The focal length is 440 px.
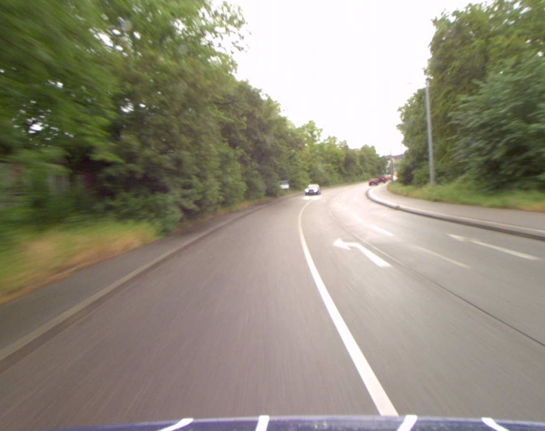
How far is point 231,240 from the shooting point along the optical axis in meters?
14.6

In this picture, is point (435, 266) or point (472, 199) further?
point (472, 199)

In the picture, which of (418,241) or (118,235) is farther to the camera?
(418,241)

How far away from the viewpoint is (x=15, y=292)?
6328 mm

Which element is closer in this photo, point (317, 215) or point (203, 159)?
point (203, 159)

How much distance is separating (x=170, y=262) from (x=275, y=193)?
41572 mm

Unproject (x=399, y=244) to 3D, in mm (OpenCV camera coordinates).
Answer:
(3644, 819, 12635)

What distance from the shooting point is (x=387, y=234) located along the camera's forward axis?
1507 cm

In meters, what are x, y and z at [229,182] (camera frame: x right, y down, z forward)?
(-2.65, -2.03, 26.36)

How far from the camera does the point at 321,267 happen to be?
9.50 meters

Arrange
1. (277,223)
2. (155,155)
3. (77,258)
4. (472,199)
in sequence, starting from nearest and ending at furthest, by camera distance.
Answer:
1. (77,258)
2. (155,155)
3. (277,223)
4. (472,199)

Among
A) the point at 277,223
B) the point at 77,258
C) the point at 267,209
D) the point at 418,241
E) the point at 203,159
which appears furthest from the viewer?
the point at 267,209

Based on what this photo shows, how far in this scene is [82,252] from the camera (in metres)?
9.22

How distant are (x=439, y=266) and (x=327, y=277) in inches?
97.4

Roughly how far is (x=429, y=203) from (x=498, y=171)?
21.1 feet

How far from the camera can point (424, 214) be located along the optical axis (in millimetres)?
21285

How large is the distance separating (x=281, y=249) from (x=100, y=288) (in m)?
6.03

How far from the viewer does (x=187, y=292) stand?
7421 mm

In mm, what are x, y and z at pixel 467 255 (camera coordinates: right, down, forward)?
(4528, 929, 10287)

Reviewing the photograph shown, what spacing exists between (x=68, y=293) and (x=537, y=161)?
2073cm

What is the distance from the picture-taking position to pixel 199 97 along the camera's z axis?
589 inches

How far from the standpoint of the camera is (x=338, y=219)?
73.6 feet

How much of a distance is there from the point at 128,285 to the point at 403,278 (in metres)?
4.94
